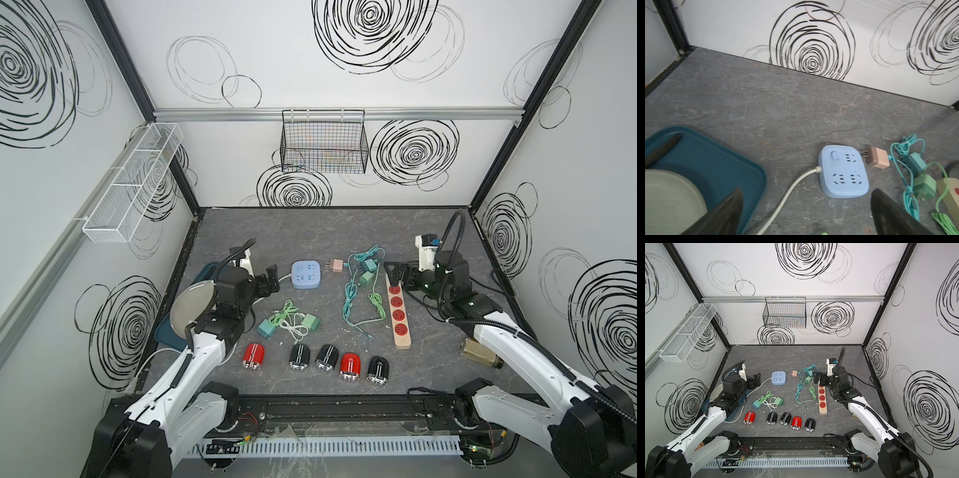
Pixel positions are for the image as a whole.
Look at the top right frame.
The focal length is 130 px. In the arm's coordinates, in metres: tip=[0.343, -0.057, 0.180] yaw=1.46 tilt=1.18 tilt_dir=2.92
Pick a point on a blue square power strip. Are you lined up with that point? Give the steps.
Blue square power strip: pixel (843, 172)
Where the gripper would land if it went straight down: (781, 217)
Gap right in the image ≈ 0.113 m
Gap up in the image ≈ 0.071 m
Image right, in the arm's axes = (cos(yaw), sin(yaw)) = (cos(1.46), sin(1.46)) = (0.111, 0.994)
Image up, in the arm's axes = (-sin(yaw), cos(yaw)) = (-0.994, 0.111)
Move = gap right × image right + gap up × image up = 0.113 × (0.111, 0.994) + 0.071 × (-0.994, 0.111) = (-0.058, 0.120) m
Goal = tip + move = (0.343, -0.057) + (-0.058, 0.120) = (0.285, 0.063) m
Distance to move = √((-0.058)² + 0.120²) = 0.133 m
Lined up (within 0.02 m)? 0.133 ≥ 0.02, so no
